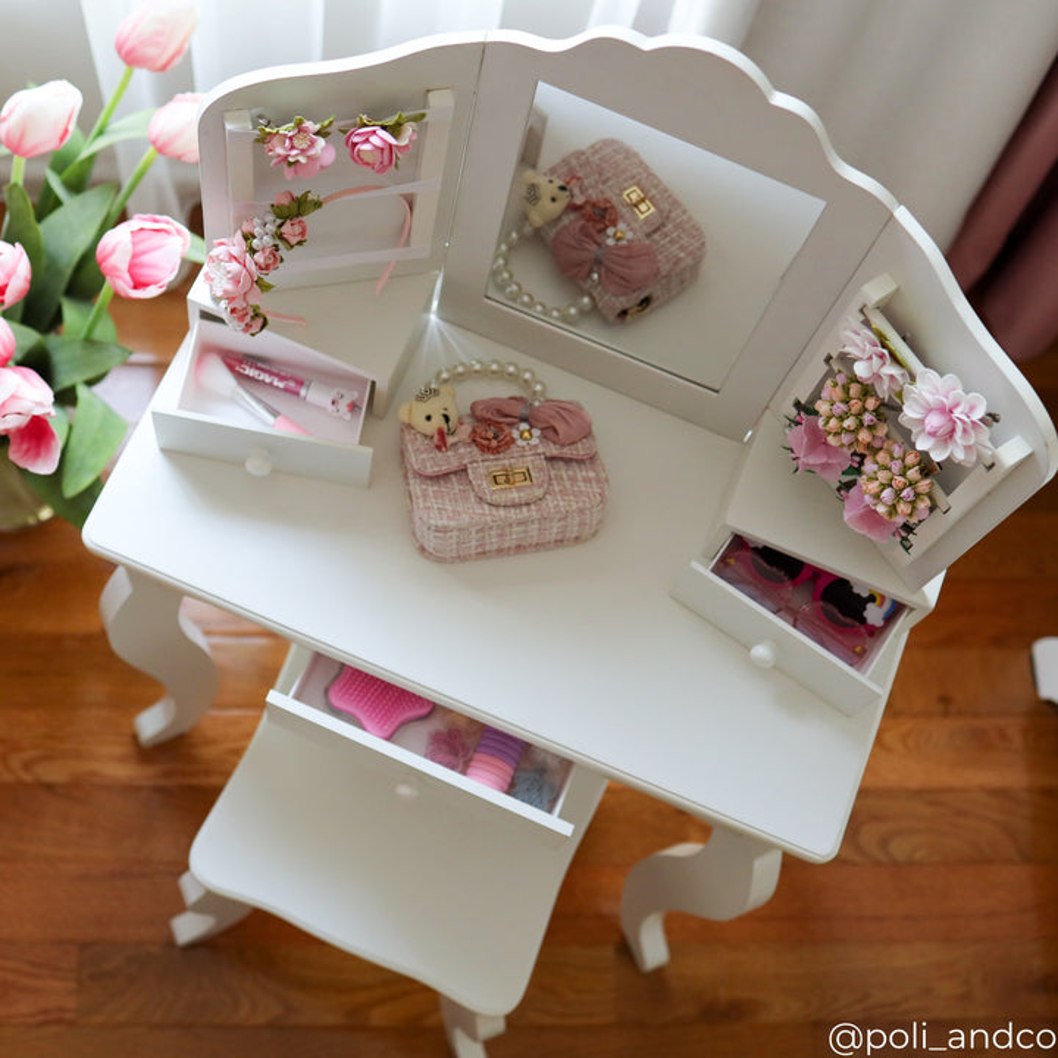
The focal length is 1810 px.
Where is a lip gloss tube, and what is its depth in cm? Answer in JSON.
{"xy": [297, 385], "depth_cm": 142.5}
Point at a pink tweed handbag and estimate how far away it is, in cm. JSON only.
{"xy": [503, 479], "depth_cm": 139.9}
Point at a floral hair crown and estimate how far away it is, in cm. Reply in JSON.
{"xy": [869, 438], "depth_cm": 130.5}
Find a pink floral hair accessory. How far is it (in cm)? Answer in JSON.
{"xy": [268, 253], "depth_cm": 132.2}
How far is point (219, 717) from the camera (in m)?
1.846
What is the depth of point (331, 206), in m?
1.351
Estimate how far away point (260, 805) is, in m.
1.527
